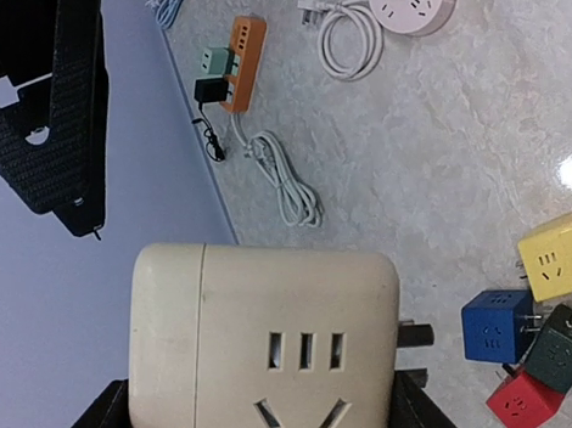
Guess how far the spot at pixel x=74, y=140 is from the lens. ~10.3 cm.
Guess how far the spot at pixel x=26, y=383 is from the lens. ~54.7 cm.
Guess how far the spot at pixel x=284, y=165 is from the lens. ~64.7 cm.
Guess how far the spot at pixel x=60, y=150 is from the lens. ~10.1 cm.
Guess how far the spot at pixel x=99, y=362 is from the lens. ~62.6 cm.
